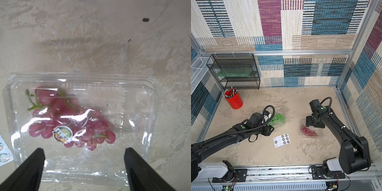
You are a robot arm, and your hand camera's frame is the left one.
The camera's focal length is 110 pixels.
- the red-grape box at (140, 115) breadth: 271 mm
